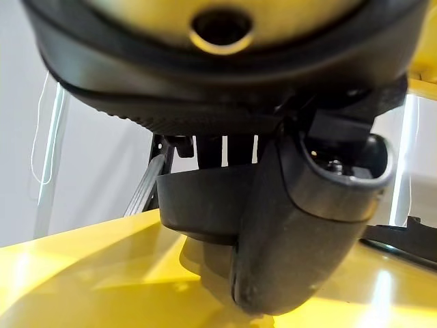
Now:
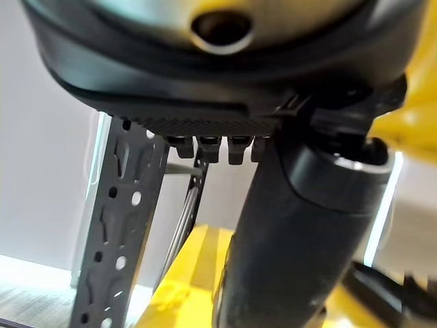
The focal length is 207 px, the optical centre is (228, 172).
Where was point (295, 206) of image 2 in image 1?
on the gripper
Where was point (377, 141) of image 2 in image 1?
on the gripper
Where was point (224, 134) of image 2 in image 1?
on the gripper
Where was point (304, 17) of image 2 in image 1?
on the gripper
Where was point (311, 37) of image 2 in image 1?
on the gripper
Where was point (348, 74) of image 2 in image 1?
on the gripper
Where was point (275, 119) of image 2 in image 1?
on the gripper
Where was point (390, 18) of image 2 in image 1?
on the gripper
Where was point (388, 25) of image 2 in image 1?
on the gripper
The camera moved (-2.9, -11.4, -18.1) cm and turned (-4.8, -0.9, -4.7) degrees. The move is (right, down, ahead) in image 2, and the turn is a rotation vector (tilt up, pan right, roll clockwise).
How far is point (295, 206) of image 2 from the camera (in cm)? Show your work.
Same point in image 1: it moves with the camera, so can't triangulate
Depth by eye ~ 6.1 cm
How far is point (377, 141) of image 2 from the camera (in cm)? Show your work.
Same point in image 1: it moves with the camera, so can't triangulate
Depth by eye ~ 6.3 cm
